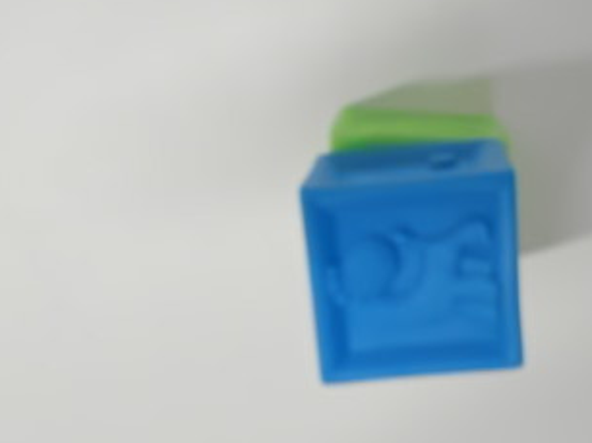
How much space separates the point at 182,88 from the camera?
349mm

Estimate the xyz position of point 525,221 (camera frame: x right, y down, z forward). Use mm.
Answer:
(82, 0, 344)

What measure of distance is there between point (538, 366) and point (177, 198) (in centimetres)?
14.6

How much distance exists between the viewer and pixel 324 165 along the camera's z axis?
27.3 cm

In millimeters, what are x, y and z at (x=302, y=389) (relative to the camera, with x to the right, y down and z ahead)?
(2, 64, 368)

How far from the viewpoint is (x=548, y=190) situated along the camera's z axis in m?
0.341

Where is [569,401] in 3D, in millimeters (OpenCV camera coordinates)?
(103, 67, 356)

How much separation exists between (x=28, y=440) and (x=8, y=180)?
0.100 m

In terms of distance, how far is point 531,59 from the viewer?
332 mm

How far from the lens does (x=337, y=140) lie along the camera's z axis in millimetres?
293

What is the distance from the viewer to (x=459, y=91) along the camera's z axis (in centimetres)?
33.7

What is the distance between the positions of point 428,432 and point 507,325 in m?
0.132

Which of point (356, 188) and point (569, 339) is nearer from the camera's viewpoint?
point (356, 188)

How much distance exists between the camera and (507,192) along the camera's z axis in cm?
23.8

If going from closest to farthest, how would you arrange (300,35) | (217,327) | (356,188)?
(356,188) < (300,35) < (217,327)

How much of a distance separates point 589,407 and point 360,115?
0.139m

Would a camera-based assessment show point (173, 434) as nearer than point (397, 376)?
No

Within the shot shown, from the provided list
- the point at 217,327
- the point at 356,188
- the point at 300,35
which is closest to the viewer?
the point at 356,188

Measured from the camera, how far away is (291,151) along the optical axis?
1.146 feet

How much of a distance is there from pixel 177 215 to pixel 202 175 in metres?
0.018

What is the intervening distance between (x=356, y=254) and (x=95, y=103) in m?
0.144

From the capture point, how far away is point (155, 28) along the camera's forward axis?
0.346 metres

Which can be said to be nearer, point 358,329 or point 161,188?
point 358,329
